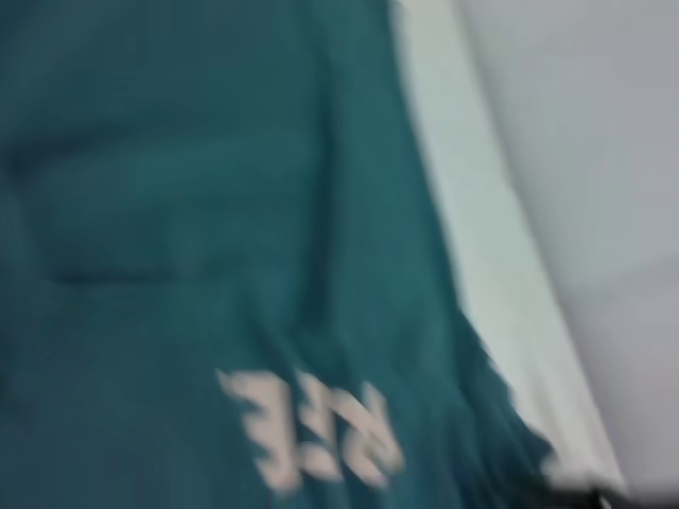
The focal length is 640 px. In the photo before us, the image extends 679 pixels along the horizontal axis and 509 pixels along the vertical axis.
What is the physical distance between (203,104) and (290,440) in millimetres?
187

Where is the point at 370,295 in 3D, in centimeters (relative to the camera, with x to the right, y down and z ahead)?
(2.5, 2.5, 43.8)

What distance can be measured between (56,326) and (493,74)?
87.3cm

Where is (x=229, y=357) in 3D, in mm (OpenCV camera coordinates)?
(-49, 47, 306)

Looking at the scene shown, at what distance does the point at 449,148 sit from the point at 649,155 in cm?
30.3

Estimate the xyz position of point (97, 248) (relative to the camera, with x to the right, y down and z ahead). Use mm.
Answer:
(-95, -4, 261)

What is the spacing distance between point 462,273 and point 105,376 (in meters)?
0.423

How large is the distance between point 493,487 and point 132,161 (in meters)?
0.340

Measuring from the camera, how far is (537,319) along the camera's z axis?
0.763 m

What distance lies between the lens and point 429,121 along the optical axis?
0.700m

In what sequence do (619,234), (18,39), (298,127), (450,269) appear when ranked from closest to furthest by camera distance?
(18,39)
(298,127)
(450,269)
(619,234)

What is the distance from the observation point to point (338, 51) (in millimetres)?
548

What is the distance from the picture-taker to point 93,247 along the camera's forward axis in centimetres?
26.0

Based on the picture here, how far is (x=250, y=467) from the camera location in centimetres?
29.1

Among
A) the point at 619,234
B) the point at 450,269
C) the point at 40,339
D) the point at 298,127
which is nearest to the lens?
the point at 40,339

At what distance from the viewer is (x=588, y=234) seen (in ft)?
2.885

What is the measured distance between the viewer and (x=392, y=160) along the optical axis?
0.559m

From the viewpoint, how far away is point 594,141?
0.885 meters

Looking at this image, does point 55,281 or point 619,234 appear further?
point 619,234

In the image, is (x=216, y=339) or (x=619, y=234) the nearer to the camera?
(x=216, y=339)

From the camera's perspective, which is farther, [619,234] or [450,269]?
[619,234]

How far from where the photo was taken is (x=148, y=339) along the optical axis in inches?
10.50

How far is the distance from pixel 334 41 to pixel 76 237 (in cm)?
35.7
